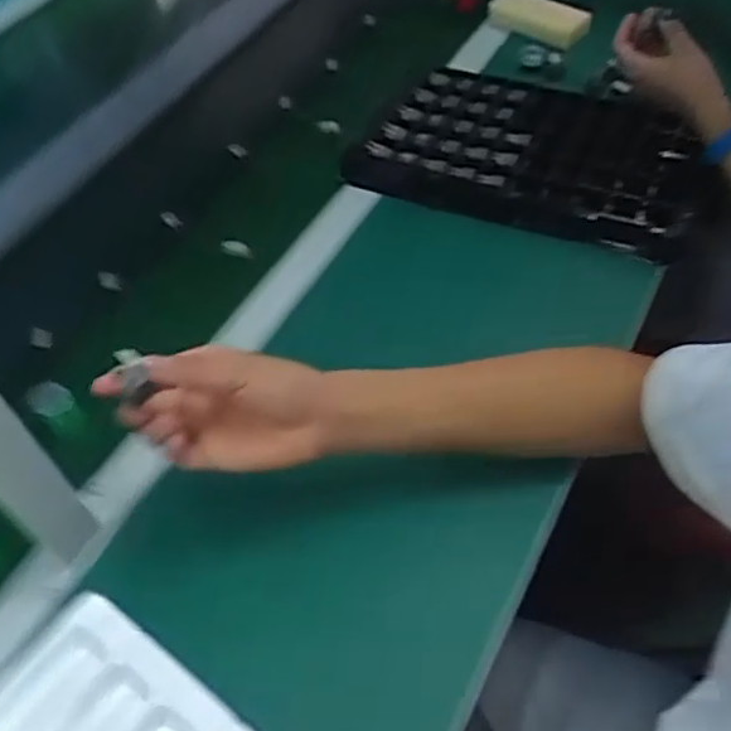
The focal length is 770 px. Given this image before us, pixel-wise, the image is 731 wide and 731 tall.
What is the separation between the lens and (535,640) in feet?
2.224

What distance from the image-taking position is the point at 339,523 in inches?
23.69

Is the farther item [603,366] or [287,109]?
[287,109]

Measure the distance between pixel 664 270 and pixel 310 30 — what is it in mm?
736

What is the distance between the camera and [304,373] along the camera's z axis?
0.503 m

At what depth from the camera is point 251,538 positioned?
593 mm

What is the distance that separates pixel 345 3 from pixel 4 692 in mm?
1053

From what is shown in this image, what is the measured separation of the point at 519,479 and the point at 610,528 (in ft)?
0.724

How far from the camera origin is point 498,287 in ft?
2.423

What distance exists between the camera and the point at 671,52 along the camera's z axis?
0.703 metres

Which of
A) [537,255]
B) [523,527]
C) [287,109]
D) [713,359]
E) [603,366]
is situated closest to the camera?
[713,359]

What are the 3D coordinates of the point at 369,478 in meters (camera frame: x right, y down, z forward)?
(0.003, 0.087, 0.593)

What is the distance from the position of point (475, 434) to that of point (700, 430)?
0.145 meters

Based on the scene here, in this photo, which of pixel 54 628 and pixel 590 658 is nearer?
pixel 54 628

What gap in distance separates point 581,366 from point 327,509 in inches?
8.72

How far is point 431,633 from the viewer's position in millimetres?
612

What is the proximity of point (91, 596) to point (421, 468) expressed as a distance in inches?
10.04

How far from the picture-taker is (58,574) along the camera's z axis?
22.40 inches

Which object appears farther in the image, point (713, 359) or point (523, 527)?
point (523, 527)

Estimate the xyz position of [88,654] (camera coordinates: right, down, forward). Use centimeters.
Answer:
(-18.6, 19.4, 51.5)

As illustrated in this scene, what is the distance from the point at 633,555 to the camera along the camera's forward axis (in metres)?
0.776

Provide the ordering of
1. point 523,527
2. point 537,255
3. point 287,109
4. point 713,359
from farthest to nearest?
1. point 287,109
2. point 537,255
3. point 523,527
4. point 713,359

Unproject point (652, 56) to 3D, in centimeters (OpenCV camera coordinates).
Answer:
(26.3, -28.4, 70.3)
